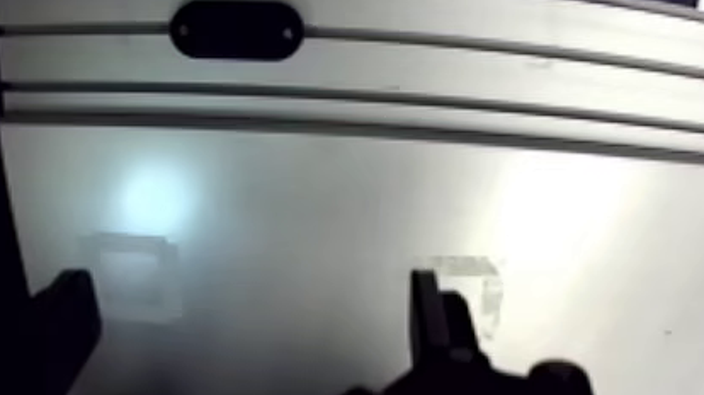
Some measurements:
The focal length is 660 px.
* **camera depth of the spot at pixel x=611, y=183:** 53.9 cm
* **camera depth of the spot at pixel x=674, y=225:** 55.8 cm
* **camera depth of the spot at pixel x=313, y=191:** 54.4 cm
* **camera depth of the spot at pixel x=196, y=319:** 60.3 cm
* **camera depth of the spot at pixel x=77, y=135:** 51.8 cm
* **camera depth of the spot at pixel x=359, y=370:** 63.7 cm
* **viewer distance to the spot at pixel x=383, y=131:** 52.7 cm
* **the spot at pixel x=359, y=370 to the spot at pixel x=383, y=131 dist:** 25.1 cm
